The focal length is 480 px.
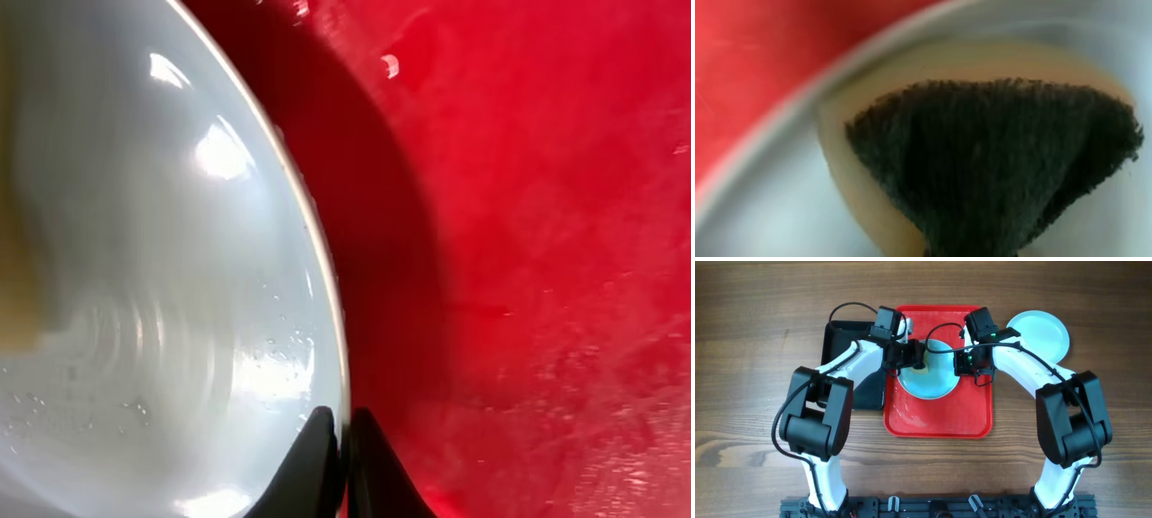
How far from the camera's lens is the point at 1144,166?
132 millimetres

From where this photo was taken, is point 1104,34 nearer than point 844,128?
No

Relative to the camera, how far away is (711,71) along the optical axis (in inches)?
3.29

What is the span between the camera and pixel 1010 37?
0.366ft

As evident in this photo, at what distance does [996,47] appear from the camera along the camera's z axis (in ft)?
0.36

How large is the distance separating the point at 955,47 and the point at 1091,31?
0.126 feet

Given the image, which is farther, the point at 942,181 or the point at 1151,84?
the point at 1151,84

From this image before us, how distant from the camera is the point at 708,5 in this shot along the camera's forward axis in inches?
3.20

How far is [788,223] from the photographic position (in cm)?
9.5

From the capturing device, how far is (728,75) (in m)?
0.09

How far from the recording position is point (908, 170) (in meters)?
0.08

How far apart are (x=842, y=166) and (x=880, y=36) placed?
0.086 ft

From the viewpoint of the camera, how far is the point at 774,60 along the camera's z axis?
0.287 ft

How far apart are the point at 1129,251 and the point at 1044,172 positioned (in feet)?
0.23

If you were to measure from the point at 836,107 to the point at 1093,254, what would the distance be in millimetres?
84

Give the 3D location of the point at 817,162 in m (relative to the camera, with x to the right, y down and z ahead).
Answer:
(-0.020, 0.006, 0.094)

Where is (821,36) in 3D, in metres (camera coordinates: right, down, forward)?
(-0.019, -0.017, 0.090)

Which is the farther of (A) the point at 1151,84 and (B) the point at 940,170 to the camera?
(A) the point at 1151,84

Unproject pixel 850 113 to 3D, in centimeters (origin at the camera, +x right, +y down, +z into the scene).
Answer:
(-1.4, -0.3, 9.4)

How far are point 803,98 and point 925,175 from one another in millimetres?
27
